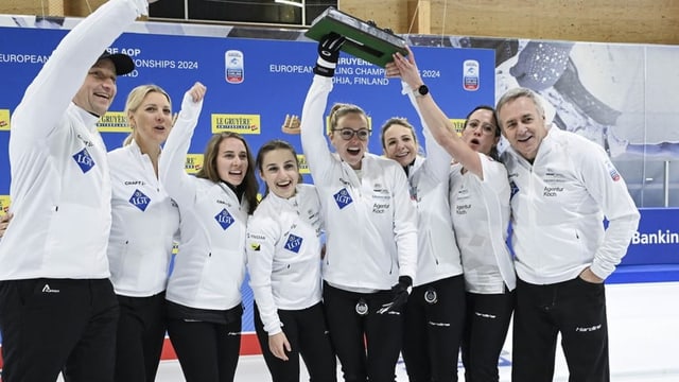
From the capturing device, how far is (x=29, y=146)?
2113 mm

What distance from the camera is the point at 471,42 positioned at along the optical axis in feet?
25.3

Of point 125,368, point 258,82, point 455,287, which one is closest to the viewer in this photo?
point 125,368

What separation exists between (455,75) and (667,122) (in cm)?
659

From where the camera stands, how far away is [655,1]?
11.7 m

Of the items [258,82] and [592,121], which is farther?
[592,121]

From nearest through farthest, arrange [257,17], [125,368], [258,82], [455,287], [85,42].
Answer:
[85,42]
[125,368]
[455,287]
[258,82]
[257,17]

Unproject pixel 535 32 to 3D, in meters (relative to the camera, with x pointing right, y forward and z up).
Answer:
(3.78, 11.02, 3.07)

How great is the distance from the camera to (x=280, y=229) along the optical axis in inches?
119

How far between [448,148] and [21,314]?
83.3 inches

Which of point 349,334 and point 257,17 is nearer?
point 349,334

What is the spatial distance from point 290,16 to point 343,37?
19.6ft

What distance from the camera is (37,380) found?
6.84 feet

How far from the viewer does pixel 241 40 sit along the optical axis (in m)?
6.21

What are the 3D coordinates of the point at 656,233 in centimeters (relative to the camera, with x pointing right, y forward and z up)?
(461, 830, -63)

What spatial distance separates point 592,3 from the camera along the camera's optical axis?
11.4 metres

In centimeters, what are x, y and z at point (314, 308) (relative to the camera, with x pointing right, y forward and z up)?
(-13, 303, -62)

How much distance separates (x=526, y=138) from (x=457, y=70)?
374 centimetres

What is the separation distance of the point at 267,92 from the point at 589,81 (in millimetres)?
6874

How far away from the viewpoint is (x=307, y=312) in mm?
3006

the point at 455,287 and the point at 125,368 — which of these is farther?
the point at 455,287

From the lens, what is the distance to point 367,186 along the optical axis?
123 inches

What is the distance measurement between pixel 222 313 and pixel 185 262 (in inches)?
12.9
